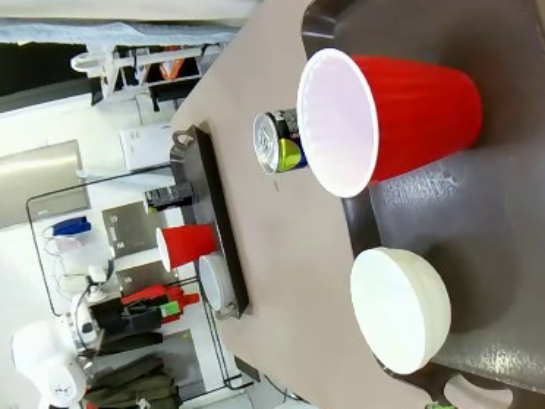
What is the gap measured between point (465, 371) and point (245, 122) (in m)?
0.52

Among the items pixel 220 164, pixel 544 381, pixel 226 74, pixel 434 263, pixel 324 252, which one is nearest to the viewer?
pixel 544 381

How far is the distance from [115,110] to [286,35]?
13.549 feet

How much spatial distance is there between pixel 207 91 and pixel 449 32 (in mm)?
639

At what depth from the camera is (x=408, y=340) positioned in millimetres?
415

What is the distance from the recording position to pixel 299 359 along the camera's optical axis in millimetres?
832

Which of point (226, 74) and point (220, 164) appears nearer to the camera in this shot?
point (226, 74)

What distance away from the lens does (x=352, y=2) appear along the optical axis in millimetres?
478

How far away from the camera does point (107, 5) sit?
652 millimetres

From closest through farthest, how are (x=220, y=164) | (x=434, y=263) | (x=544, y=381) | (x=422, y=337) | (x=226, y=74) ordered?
(x=544, y=381) → (x=422, y=337) → (x=434, y=263) → (x=226, y=74) → (x=220, y=164)

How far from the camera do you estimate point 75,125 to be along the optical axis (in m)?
4.35

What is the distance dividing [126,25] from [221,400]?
443.5cm

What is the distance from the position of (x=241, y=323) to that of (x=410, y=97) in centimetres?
87.3

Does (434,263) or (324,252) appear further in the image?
(324,252)

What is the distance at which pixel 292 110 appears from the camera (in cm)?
60.2

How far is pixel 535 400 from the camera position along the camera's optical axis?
1.157 feet

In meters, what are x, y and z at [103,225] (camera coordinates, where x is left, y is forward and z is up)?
(1.396, 4.235, -0.148)

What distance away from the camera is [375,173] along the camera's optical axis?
0.32 m

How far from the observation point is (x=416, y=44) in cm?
41.5

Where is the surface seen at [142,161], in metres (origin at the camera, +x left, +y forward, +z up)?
(1.073, 4.323, 0.367)

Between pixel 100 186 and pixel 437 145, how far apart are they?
13.831 ft

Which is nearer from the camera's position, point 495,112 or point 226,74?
point 495,112

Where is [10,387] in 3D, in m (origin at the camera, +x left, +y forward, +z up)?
(2.221, 3.904, -1.485)
